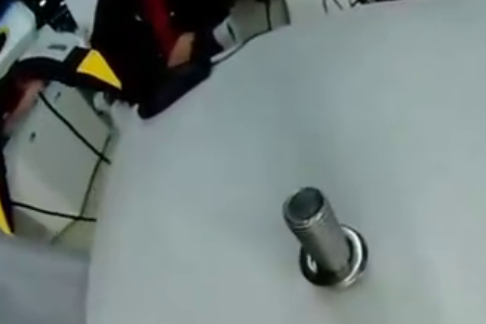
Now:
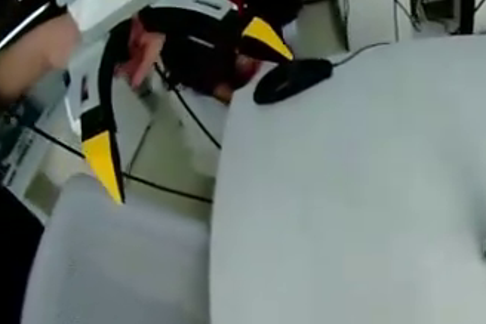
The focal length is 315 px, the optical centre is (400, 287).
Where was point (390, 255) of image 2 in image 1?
[221, 278]
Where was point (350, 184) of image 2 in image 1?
[197, 195]
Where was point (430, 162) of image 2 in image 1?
[281, 153]
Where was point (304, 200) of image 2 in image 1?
[158, 221]
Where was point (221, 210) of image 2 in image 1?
[101, 240]
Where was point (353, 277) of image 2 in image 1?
[186, 307]
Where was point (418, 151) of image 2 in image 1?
[272, 143]
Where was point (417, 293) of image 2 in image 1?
out of view
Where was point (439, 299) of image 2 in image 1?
out of view
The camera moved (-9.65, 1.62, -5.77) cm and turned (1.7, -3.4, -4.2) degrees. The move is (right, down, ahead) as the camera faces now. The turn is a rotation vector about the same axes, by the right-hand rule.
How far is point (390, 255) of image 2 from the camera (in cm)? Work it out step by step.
Same point in image 1: (221, 278)
Lens distortion: too large to triangulate
Estimated depth: about 24.5 cm
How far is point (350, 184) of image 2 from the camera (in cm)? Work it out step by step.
Same point in image 1: (197, 195)
Lens distortion: too large to triangulate
Estimated depth: about 27.2 cm
